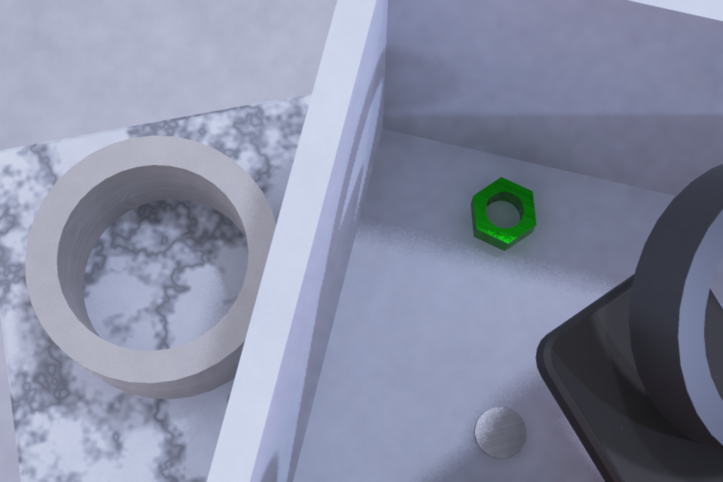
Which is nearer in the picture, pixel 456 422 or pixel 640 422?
pixel 640 422

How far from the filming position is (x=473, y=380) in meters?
0.52

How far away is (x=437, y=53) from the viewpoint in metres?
0.46

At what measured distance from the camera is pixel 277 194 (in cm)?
54.8

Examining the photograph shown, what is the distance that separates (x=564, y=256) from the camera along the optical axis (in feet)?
1.76

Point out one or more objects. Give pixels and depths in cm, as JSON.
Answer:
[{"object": "nut", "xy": [508, 195], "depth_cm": 53.5}]

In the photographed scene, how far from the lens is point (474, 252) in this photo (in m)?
0.54

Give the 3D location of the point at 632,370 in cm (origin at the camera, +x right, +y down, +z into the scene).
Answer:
(8.5, 4.1, 39.0)

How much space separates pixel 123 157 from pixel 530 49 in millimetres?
172

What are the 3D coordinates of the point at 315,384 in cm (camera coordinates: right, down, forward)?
(-1.9, 5.9, 51.0)

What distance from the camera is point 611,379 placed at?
0.39 metres

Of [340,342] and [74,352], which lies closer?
[74,352]

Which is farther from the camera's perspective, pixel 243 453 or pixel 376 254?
pixel 376 254

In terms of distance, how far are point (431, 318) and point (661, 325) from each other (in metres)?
0.18

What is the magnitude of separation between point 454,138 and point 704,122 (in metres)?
0.12

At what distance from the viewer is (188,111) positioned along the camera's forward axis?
1.43 m

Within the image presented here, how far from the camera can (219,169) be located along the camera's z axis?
0.50 meters

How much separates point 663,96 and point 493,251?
119mm
